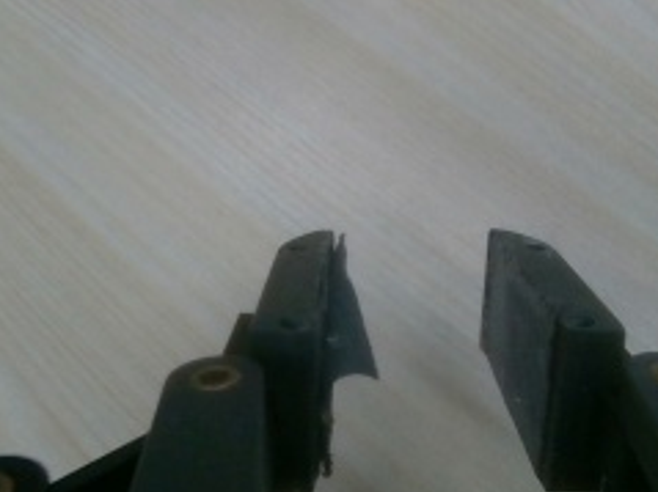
1. In this picture, how far from the camera is the spot at pixel <406, 372>?
A) 0.13 m B) 0.22 m C) 0.38 m D) 0.64 m
A
2. Please determine how far apart the spot at pixel <576, 465> and the spot at pixel <491, 333> are.
A) 0.05 m B) 0.03 m
B
3. how far is it the spot at pixel <425, 169> to the spot at pixel <235, 394>
A) 0.03 m B) 0.06 m C) 0.04 m D) 0.09 m
D
